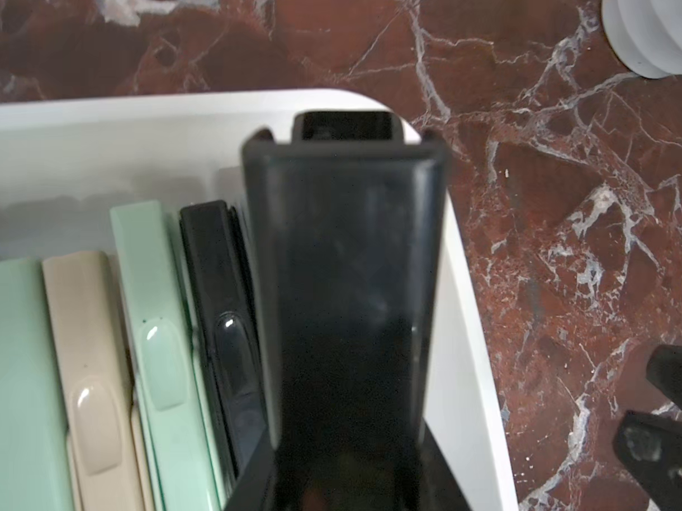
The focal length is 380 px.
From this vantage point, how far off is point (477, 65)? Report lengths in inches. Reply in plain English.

The estimated depth of point (477, 65) from the camera is 10.2 inches.

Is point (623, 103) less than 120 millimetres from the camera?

no

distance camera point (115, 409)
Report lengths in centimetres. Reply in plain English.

Point (115, 409) lies at roughly 15.7 centimetres from the camera.

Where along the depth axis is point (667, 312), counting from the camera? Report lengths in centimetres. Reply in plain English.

The distance from the camera to point (667, 312) is 29.1 centimetres.

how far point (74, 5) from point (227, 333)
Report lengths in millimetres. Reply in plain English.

Measured in 3D, the distance from point (74, 5) to point (227, 333) is 184 millimetres.

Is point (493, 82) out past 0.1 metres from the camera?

yes

